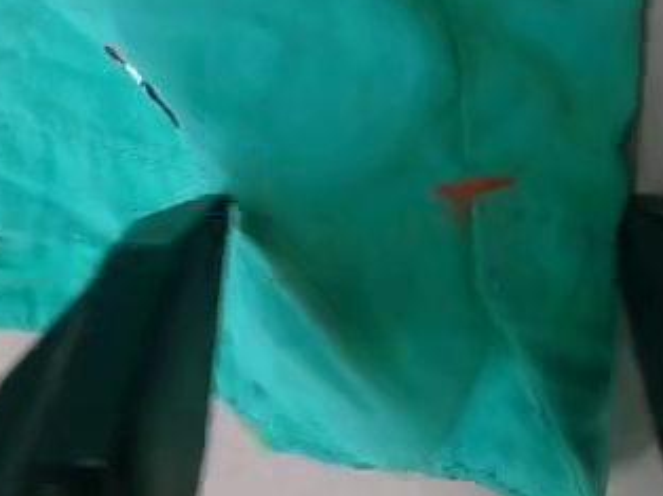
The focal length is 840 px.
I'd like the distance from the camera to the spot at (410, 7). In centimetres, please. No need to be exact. Approx. 9 cm.
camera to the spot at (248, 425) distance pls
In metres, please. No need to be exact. Approx. 0.14 m.
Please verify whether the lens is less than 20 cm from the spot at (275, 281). Yes.
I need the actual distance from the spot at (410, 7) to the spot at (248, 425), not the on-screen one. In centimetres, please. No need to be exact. Approx. 8 cm.
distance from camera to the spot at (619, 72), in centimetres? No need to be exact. Approx. 9 cm.
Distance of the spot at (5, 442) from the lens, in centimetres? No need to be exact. Approx. 7 cm.
